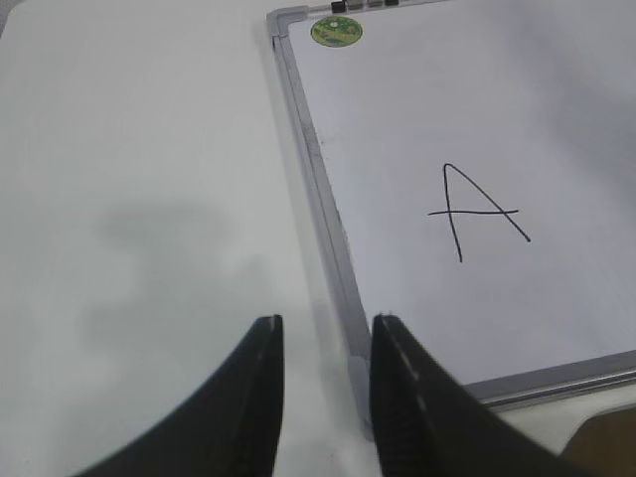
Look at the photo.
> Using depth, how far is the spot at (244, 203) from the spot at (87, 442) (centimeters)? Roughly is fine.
Approx. 19 cm.
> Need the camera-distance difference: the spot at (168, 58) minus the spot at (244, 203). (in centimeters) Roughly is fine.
Approx. 11 cm.
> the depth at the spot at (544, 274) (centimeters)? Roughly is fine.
Approx. 34 cm.
